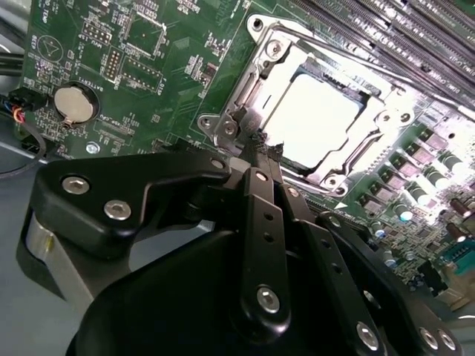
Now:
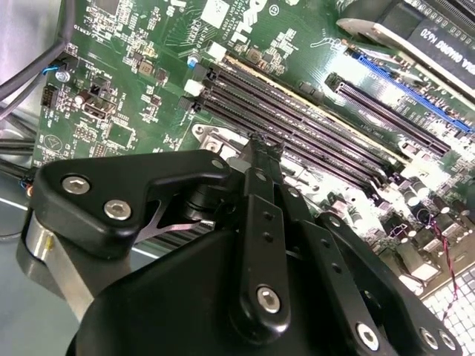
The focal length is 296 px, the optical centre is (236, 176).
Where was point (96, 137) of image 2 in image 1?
[110, 39]
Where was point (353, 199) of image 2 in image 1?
[450, 135]
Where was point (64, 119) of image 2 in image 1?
[67, 8]
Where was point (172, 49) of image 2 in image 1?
out of view
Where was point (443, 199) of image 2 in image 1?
out of view
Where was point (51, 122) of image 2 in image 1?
[48, 13]
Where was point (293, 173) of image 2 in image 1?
[378, 92]
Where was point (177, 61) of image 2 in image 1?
out of view
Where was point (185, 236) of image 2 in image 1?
hidden
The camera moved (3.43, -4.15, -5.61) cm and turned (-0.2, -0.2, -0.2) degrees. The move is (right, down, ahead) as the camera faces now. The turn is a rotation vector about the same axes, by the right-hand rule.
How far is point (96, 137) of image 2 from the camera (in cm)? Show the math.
Match in image 1: (110, 39)
Lens distortion: small
Without the rotation = (110, 39) rotated by (0.2, 0.2, 0.2) degrees = (111, 38)
Disparity in y = 38 - 137 = -99 px
Pixels from centre = 38 - 176 = -138 px
Depth = (focal length * move down - pixels from centre * move ahead) / disparity = (296 * (-4.15) - (-138) * (-5.61)) / (-99) = (-1228.4 - 774.18) / (-99) = -2002.58 / (-99) = 20.2 cm
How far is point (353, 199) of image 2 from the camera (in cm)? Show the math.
Match in image 1: (450, 135)
Lens distortion: small
Without the rotation = (450, 135) rotated by (0.2, 0.2, 0.2) degrees = (452, 135)
Disparity in x = 452 - 353 = 99 px
Pixels from centre = 452 - 236 = 216 px
Depth = (focal length * move right - pixels from centre * move ahead) / disparity = (296 * 3.43 - 216 * (-5.61)) / 99 = (1015.28 - (-1211.76)) / 99 = 2227.04 / 99 = 22.5 cm
